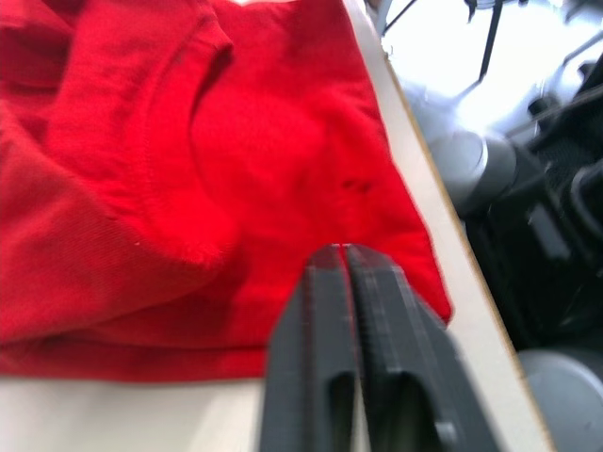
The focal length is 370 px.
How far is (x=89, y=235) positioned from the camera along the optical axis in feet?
0.286

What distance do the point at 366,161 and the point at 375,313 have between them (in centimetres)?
8.4

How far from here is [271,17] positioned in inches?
7.86

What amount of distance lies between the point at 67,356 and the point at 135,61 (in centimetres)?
12.0

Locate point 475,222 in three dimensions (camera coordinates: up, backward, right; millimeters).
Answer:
(3, -388, 182)

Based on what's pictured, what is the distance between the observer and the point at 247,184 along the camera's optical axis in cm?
13.3

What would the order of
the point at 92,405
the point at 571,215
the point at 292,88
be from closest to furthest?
1. the point at 92,405
2. the point at 292,88
3. the point at 571,215

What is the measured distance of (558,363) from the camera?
0.281 meters

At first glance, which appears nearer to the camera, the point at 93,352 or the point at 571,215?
the point at 93,352

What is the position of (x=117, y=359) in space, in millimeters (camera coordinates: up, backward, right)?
(-36, -100, -50)

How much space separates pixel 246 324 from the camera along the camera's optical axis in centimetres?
10.1

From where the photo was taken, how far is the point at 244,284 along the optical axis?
0.107 m

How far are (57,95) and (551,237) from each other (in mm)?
365

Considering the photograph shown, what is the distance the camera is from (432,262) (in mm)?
108

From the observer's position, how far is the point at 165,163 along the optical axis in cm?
13.3

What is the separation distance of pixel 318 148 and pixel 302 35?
80 mm

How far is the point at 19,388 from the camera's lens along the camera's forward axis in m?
0.100

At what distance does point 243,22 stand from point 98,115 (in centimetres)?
9.7

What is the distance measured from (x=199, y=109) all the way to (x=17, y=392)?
116 millimetres

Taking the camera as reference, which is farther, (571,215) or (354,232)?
(571,215)

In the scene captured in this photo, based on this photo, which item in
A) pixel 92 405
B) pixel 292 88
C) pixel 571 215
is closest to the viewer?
pixel 92 405

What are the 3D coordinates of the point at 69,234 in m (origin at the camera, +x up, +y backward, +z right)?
(-0.002, -0.089, -0.056)

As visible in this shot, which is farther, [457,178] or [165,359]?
[457,178]
